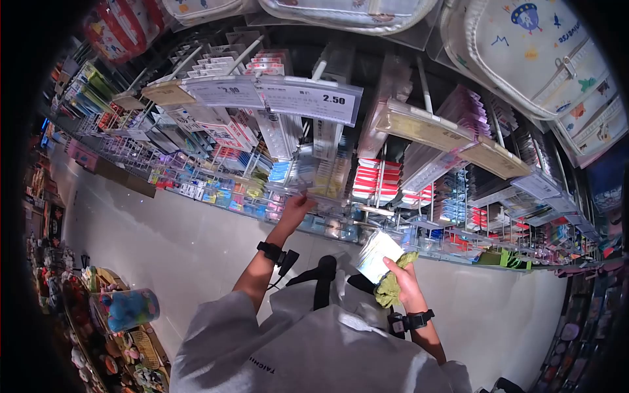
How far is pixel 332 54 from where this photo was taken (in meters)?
0.198

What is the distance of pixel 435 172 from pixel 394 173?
245 millimetres

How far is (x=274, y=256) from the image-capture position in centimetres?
45.2

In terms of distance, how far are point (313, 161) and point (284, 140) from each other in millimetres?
186

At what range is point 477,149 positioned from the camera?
0.142 meters

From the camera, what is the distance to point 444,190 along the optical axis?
1.865 ft

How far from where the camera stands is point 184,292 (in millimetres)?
1258

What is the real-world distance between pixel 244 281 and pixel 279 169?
0.956ft

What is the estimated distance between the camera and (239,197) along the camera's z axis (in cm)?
117.1

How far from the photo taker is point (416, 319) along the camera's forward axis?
0.369 meters

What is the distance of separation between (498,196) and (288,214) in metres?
0.474

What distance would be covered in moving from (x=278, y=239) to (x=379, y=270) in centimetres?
24.3

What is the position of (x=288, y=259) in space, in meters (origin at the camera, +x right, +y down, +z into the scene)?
(-0.100, 0.127, 0.470)

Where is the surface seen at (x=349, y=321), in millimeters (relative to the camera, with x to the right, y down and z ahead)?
(36, 211, 326)

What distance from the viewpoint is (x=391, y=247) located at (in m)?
0.444

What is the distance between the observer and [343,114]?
15.7cm

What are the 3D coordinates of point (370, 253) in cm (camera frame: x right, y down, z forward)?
(8.9, 10.6, 43.6)
